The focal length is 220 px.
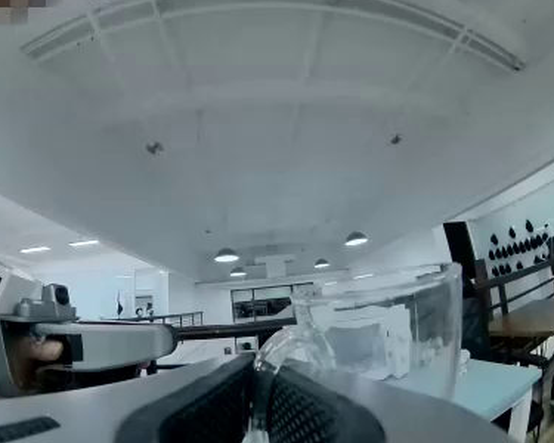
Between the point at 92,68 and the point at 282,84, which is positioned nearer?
the point at 92,68

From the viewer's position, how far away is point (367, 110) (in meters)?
2.961

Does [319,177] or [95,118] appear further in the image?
[319,177]

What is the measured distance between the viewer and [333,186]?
468.8cm

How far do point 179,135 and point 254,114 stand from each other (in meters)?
1.070

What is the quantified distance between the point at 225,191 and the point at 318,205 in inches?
89.21

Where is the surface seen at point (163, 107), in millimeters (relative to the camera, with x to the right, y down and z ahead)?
(-1362, -1424, 2404)

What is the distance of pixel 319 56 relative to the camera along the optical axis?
87.48 inches

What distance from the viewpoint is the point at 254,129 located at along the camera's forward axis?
122.62 inches

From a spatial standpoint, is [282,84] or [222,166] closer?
[282,84]

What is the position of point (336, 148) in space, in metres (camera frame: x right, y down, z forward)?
(0.998, -1.242, 3.670)

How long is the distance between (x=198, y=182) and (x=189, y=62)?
2.138m

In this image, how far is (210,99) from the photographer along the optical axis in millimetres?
2542

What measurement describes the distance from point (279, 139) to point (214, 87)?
1266mm

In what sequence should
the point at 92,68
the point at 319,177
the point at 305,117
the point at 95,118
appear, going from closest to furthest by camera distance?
the point at 92,68, the point at 95,118, the point at 305,117, the point at 319,177

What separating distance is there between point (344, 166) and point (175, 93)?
3.067 metres

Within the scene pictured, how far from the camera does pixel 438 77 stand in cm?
240.4

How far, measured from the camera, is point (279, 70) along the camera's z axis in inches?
92.34

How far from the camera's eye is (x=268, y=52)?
2128mm

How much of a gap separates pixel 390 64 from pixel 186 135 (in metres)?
2.780

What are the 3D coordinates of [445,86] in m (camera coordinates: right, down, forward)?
(2.361, -1.937, 2.516)

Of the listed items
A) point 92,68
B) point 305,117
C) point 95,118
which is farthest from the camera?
point 305,117

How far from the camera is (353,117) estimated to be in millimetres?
3079
